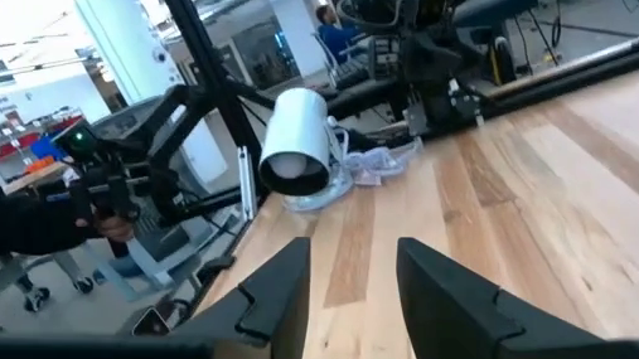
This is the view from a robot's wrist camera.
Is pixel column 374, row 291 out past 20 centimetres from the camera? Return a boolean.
true
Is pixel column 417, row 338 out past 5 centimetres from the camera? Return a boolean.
true
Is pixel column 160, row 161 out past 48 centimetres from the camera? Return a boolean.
true
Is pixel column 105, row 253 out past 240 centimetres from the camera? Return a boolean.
false
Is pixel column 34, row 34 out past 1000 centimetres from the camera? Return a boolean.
false
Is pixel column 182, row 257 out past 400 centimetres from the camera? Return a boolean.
false
